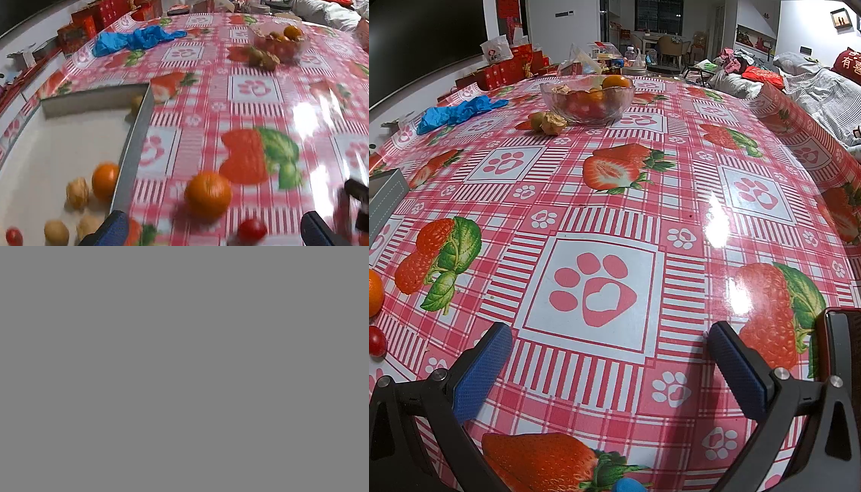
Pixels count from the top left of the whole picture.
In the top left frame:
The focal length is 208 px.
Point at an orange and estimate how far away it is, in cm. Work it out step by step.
Position in the image: (208, 194)
Opposite edges: (200, 219), (216, 172)
Size in the image = √((216 − 200)² + (219 − 172)²) = 50 px
Real size ≈ 4.0 cm
Depth = focal length × real size / size in the image = 208 × 4.0 / 50 = 16.6 cm
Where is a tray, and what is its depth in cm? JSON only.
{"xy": [132, 154], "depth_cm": 18.8}
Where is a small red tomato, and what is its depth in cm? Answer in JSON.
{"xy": [251, 229], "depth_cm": 14.8}
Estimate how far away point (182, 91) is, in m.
0.289
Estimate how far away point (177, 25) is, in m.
0.506
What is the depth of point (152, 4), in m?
2.120
